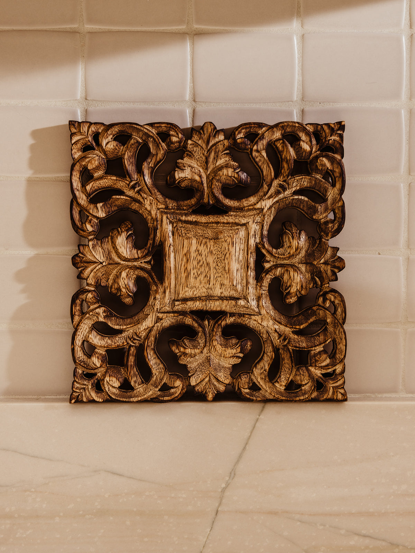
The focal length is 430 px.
- width across the ornate wood trivet at (207, 262): 0.203 m.
- the central raised square panel at (209, 262) - width: 0.069 m.
